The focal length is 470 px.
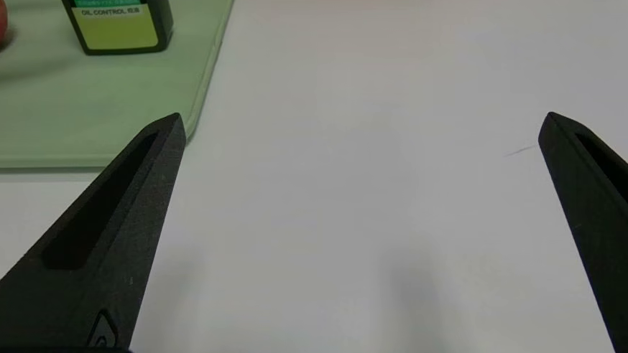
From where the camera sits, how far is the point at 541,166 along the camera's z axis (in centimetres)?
25.6

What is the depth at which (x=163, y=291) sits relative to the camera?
0.688 feet

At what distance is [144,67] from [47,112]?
0.069 m

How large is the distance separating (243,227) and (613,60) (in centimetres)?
28.9

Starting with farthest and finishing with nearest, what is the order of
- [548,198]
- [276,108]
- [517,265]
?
1. [276,108]
2. [548,198]
3. [517,265]

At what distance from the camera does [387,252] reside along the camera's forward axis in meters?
0.221

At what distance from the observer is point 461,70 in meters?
0.322

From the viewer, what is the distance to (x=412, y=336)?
0.632 ft

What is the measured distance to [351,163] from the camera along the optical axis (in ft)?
0.857

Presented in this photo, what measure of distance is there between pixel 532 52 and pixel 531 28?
38mm

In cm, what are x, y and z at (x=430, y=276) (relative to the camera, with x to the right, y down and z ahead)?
(5.2, 4.5, 21.1)

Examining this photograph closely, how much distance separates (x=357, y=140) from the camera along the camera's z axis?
0.900ft

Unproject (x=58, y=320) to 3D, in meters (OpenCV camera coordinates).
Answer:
(-0.034, 0.019, 0.063)

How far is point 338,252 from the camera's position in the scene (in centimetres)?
22.1

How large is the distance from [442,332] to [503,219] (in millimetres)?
71

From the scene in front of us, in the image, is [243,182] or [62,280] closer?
[62,280]

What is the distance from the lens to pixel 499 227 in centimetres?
22.9

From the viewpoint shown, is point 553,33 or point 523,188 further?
point 553,33

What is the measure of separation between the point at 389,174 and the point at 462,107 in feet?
0.260

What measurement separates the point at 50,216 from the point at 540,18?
0.378 m

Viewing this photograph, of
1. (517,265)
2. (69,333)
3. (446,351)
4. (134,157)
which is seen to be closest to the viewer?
(69,333)

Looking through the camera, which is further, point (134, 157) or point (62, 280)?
point (134, 157)

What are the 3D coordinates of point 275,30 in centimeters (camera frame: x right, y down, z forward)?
(-3.1, -11.7, 36.6)
